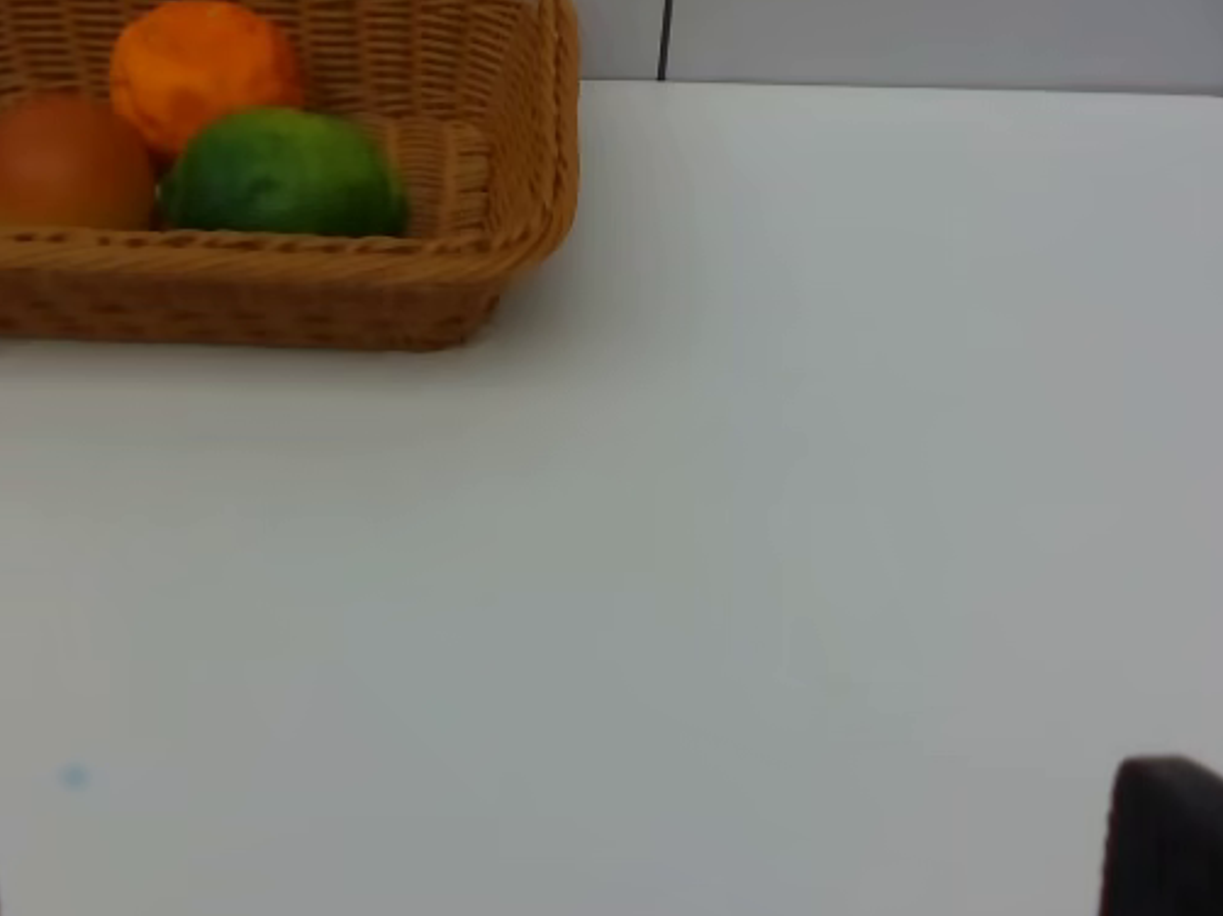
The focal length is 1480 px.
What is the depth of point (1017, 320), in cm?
57.0
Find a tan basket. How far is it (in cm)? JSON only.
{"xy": [454, 62], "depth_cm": 63.5}
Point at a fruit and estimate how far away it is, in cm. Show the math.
Position in the image: (274, 171)
Edge pixels: (177, 166), (399, 177)
Size in the image = sqrt((399 - 177)^2 + (177 - 166)^2) = 222 px
Actual size ≈ 7.9 cm
Distance from the camera = focal length * actual size / size in the image = 1480 * 7.9 / 222 = 52.7 cm
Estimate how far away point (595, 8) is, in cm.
65.2
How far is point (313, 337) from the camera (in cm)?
54.8
